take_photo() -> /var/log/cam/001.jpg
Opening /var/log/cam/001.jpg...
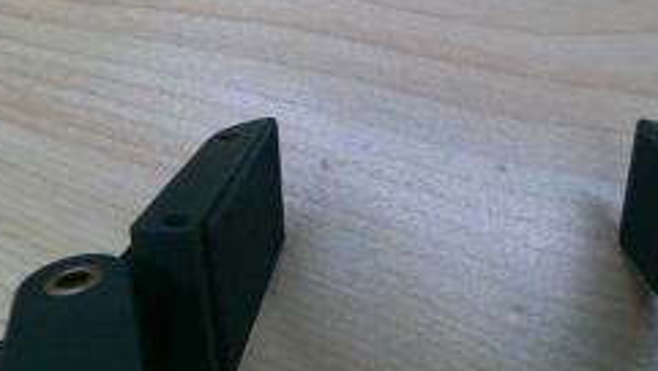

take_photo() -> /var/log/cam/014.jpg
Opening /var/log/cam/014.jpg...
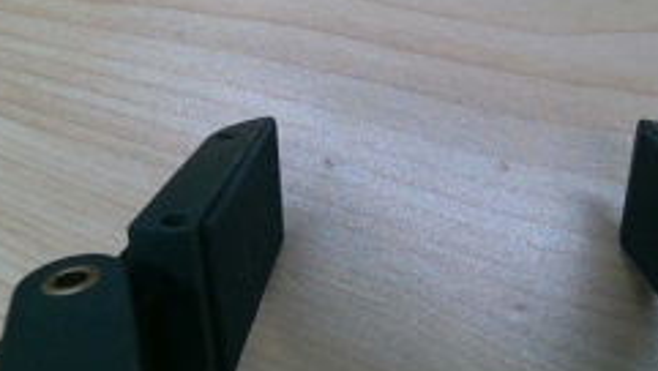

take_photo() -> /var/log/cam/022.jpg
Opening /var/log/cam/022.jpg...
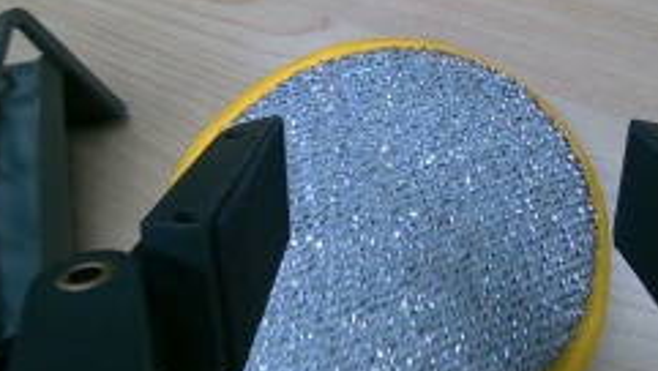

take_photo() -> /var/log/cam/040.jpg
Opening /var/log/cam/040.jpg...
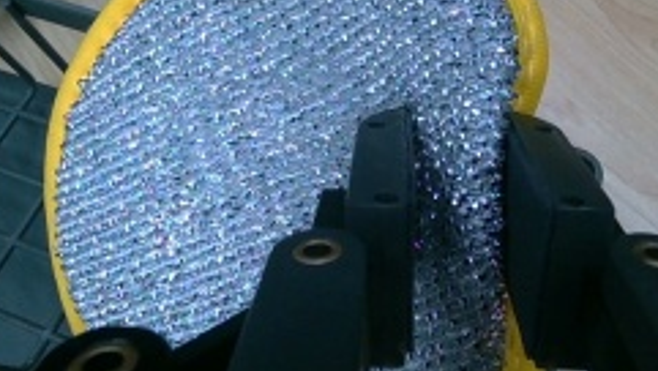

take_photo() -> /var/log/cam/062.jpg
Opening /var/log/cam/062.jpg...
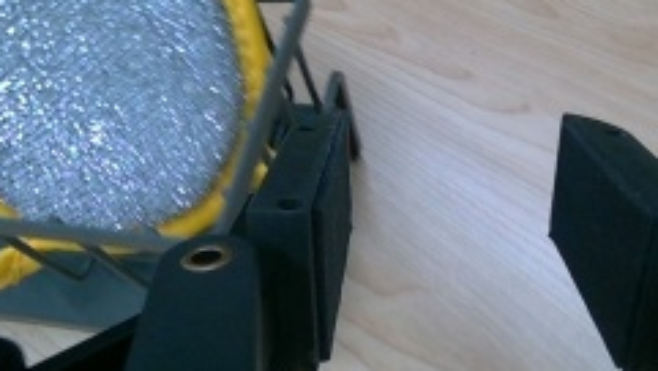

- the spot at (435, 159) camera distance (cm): 25.8
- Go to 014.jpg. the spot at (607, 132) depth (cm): 11.2
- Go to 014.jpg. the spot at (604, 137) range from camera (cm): 11.2
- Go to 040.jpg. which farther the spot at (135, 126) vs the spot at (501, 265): spot at (135, 126)
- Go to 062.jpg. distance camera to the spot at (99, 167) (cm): 18.8
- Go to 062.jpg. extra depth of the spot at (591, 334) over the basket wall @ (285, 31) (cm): 3.2
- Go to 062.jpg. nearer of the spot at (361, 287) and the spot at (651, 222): spot at (651, 222)
